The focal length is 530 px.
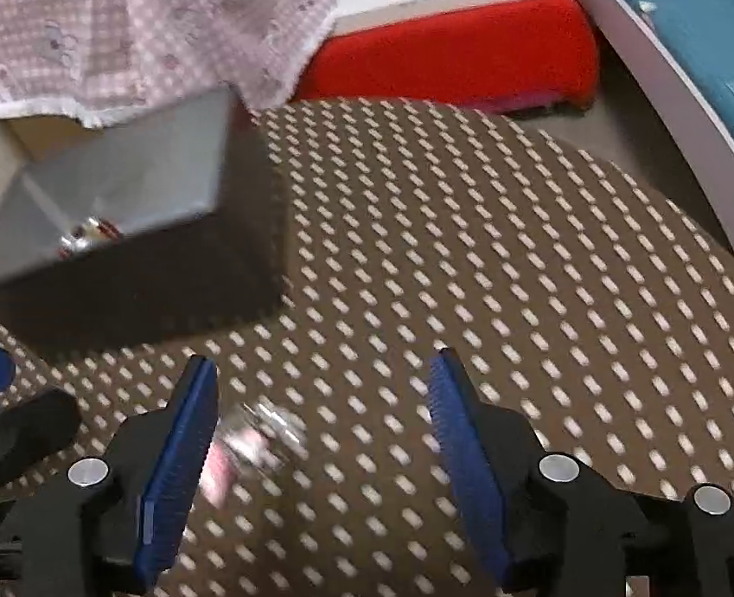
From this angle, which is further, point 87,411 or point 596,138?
point 596,138

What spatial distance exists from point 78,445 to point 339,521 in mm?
131

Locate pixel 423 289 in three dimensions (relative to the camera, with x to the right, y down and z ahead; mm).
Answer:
(23, -4, 224)

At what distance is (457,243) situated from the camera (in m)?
0.233

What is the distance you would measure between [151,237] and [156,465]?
129 millimetres

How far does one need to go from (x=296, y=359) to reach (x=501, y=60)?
1158mm

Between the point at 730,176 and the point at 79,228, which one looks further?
the point at 730,176

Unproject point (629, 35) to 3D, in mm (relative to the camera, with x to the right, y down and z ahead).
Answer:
(548, -511, 896)

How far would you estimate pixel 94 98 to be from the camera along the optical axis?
718 millimetres

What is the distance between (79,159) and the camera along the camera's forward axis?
25.7cm

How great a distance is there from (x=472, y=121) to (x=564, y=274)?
114 millimetres

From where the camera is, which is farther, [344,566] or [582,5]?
[582,5]

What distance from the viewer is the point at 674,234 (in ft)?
0.669

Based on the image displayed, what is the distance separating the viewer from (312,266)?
247mm

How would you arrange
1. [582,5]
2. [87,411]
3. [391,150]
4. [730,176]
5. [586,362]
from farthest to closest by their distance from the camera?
1. [582,5]
2. [730,176]
3. [391,150]
4. [87,411]
5. [586,362]

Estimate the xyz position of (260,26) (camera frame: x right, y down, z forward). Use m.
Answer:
(-0.211, -0.553, 0.979)

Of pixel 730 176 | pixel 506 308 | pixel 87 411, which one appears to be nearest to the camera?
pixel 506 308

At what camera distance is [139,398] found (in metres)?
0.226

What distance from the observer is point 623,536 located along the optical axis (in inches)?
2.70

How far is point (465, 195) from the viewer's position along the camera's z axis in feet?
0.818

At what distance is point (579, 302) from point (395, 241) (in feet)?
0.288

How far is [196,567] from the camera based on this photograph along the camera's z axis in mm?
173

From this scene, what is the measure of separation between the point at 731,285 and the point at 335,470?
0.173m
